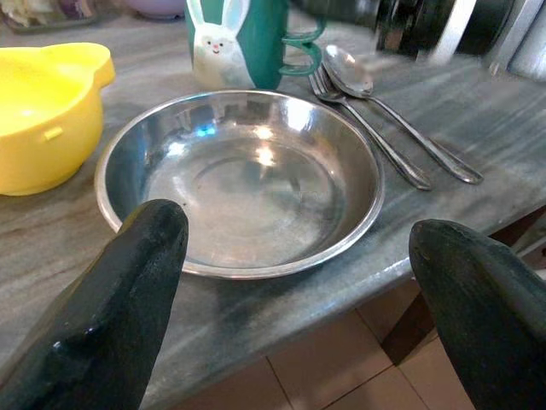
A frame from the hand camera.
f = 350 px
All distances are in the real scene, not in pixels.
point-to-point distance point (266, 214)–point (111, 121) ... 14 cm
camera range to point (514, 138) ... 27 cm
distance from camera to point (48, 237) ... 18 cm
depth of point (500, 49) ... 18 cm
